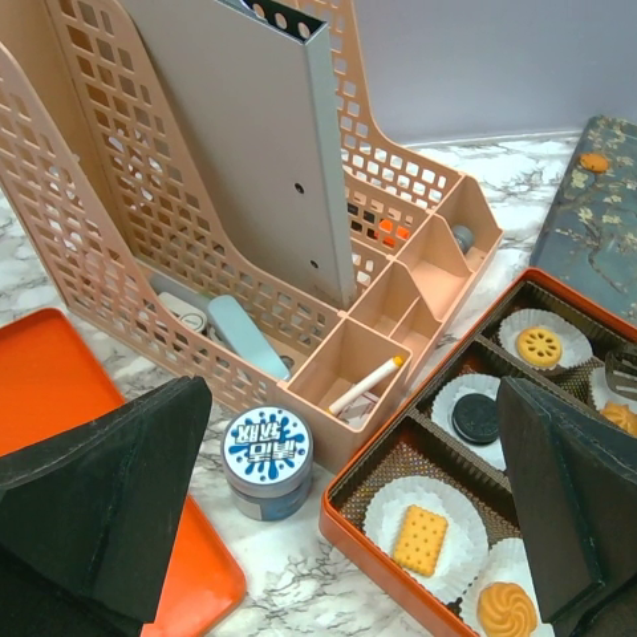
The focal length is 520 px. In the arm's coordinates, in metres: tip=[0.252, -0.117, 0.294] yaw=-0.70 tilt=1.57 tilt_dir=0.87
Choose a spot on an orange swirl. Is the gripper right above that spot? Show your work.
Orange swirl: pixel (506, 609)
Going straight down, the gripper lands at: (315, 608)
Error right in the picture ≈ 0.134 m
Error up in the picture ≈ -0.002 m
Picture right, in the arm's axes = (cos(yaw), sin(yaw)) = (cos(-0.70), sin(-0.70)) = (0.765, -0.644)
Picture up, in the arm's axes = (-sin(yaw), cos(yaw)) = (0.644, 0.765)
Move = error right × picture right + error up × picture up = 0.134 × (0.765, -0.644) + (-0.002) × (0.644, 0.765) = (0.101, -0.088) m
New position = tip + move = (0.252, -0.117) + (0.101, -0.088) = (0.353, -0.205) m
Length of the move = √(0.101² + (-0.088)²) = 0.134 m
Lined up (within 0.02 m)? 0.134 ≥ 0.02, so no
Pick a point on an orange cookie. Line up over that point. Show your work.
Orange cookie: pixel (538, 344)
Going straight down, the gripper lands at: (315, 608)
Error right in the picture ≈ 0.205 m
Error up in the picture ≈ 0.235 m
Picture right, in the arm's axes = (cos(yaw), sin(yaw)) = (cos(-0.70), sin(-0.70)) = (0.765, -0.644)
Picture up, in the arm's axes = (-sin(yaw), cos(yaw)) = (0.644, 0.765)
Move = error right × picture right + error up × picture up = 0.205 × (0.765, -0.644) + 0.235 × (0.644, 0.765) = (0.308, 0.048) m
New position = tip + move = (0.252, -0.117) + (0.308, 0.048) = (0.560, -0.069) m
Length of the move = √(0.308² + 0.048²) = 0.312 m
Already lined up (within 0.02 m)? 0.312 ≥ 0.02, so no
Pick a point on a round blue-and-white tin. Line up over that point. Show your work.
Round blue-and-white tin: pixel (267, 443)
Going straight down, the gripper lands at: (315, 608)
Error right in the picture ≈ -0.041 m
Error up in the picture ≈ 0.089 m
Picture right, in the arm's axes = (cos(yaw), sin(yaw)) = (cos(-0.70), sin(-0.70)) = (0.765, -0.644)
Picture up, in the arm's axes = (-sin(yaw), cos(yaw)) = (0.644, 0.765)
Move = error right × picture right + error up × picture up = -0.041 × (0.765, -0.644) + 0.089 × (0.644, 0.765) = (0.026, 0.094) m
New position = tip + move = (0.252, -0.117) + (0.026, 0.094) = (0.278, -0.023) m
Length of the move = √(0.026² + 0.094²) = 0.098 m
Already lined up (within 0.02 m)? 0.098 ≥ 0.02, so no
